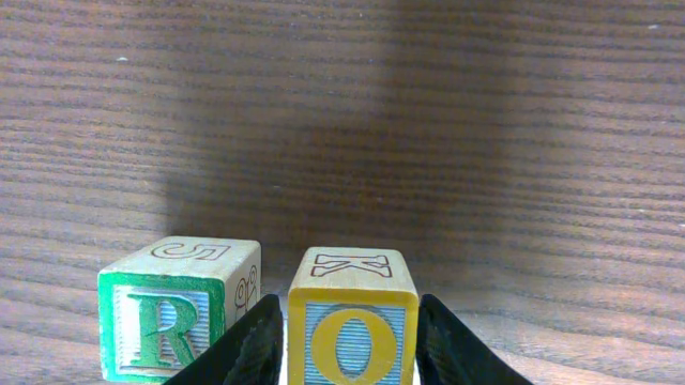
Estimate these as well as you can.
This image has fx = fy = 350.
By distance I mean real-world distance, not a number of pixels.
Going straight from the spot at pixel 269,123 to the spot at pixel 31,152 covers 2.9 inches.
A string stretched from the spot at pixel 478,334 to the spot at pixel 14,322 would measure 5.9 inches.
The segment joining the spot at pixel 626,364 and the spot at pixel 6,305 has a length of 7.9 inches.
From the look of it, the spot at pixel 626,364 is 4.3 inches from the camera.
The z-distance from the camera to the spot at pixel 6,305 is 4.4 inches.
